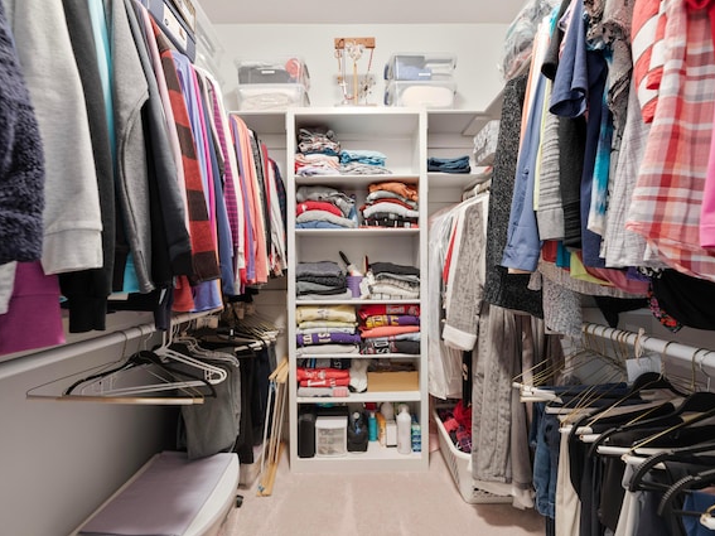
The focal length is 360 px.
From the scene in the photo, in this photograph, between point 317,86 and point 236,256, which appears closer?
point 236,256

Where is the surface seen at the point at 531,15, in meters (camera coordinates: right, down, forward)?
(0.67, -0.97, 1.39)

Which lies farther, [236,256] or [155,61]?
[236,256]

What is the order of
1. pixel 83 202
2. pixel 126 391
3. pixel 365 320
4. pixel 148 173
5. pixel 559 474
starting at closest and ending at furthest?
pixel 83 202
pixel 148 173
pixel 559 474
pixel 126 391
pixel 365 320

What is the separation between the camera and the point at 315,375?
200 cm

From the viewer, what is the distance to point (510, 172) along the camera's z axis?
115 centimetres

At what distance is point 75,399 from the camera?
890 millimetres

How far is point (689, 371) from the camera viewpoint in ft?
3.52

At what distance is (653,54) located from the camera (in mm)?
547

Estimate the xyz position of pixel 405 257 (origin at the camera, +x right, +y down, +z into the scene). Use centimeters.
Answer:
(31, -7, 232)

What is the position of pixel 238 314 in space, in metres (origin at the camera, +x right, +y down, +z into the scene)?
(-0.67, 0.26, 2.05)

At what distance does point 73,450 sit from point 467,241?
5.28 ft

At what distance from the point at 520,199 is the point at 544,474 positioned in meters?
0.80

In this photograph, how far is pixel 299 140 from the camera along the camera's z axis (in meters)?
2.12

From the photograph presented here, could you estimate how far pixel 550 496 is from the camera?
1036mm

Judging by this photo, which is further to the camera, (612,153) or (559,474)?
(559,474)

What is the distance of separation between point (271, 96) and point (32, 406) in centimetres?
172

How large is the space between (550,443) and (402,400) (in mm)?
1053

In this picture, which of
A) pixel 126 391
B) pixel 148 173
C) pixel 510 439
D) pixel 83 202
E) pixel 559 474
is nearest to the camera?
pixel 83 202

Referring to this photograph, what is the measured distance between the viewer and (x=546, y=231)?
85 cm

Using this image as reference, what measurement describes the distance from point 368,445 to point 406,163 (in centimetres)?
173

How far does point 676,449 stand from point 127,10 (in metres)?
1.33

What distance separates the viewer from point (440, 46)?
2.35 metres
